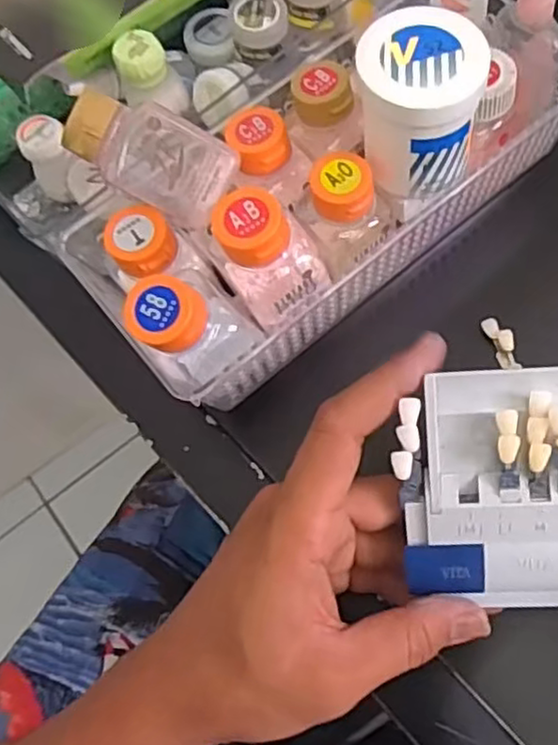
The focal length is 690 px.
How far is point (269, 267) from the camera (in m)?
0.290
